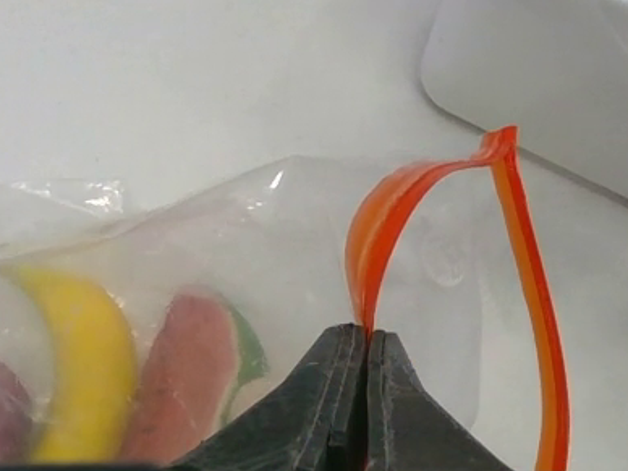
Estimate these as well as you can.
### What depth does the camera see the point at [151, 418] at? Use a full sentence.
The point at [151, 418] has a depth from the camera of 314 millimetres.

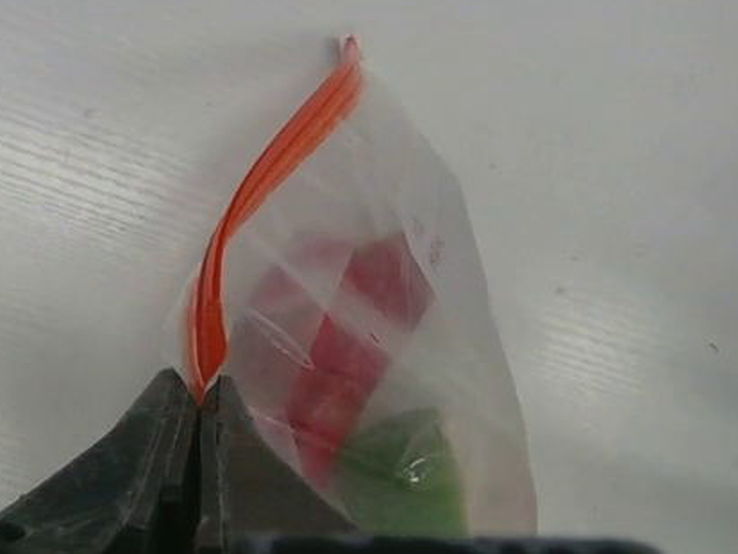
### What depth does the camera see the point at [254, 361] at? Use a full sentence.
The point at [254, 361] has a depth from the camera of 324 millimetres.

